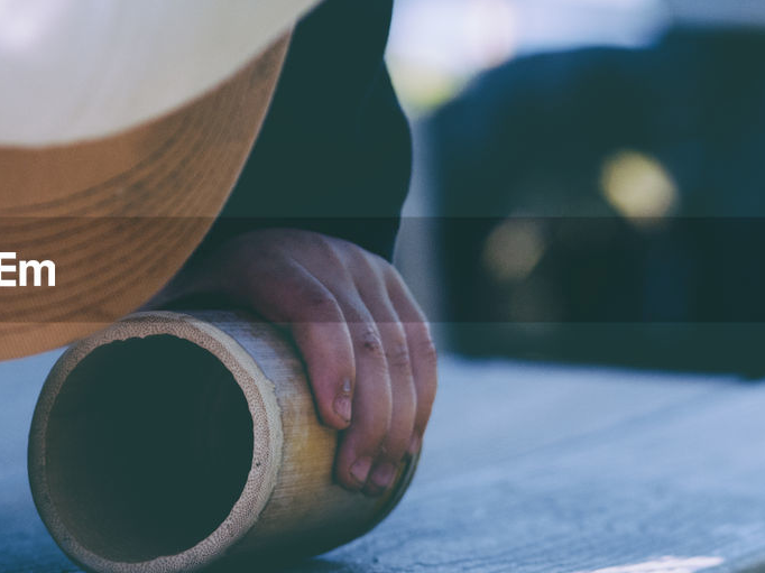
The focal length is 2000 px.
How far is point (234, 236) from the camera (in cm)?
58.0
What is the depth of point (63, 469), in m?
0.546
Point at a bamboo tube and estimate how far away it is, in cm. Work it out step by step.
Position in the image: (189, 450)
Edge pixels: (34, 422), (404, 490)
Span in the image = sqrt((404 - 34)^2 + (490 - 422)^2) = 376 px
Real span: about 10.3 cm
Distance = focal length * real span / span in the image = 2000 * 10.3 / 376 = 54.8 cm
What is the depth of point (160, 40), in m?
0.406
